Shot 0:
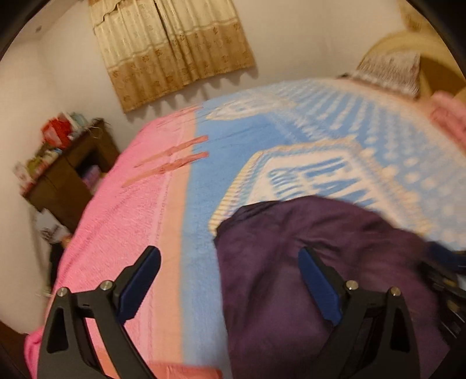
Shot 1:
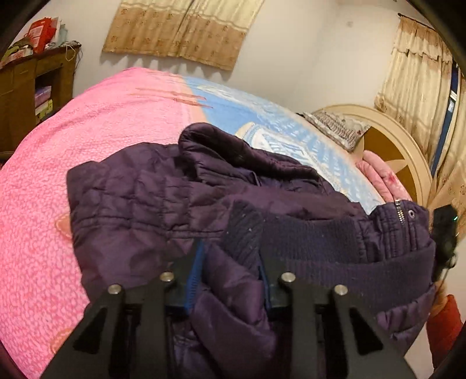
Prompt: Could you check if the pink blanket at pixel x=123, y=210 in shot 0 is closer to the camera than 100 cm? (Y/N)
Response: Y

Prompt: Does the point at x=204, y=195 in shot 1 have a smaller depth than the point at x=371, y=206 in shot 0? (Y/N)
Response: Y

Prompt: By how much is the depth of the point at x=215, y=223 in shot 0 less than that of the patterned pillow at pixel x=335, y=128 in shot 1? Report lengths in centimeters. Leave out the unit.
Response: 98.8

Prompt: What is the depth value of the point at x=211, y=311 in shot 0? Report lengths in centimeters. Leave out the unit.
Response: 19.9

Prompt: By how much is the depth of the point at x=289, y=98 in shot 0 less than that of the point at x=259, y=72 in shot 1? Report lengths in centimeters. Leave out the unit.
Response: 101.0

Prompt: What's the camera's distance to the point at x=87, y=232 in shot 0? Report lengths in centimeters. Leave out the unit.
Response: 38.0

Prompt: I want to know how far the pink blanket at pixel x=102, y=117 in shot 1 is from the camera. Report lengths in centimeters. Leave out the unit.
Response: 27.0

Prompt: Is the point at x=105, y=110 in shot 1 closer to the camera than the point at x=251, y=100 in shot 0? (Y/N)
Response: Y

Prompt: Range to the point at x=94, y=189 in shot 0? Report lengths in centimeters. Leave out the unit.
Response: 136.3

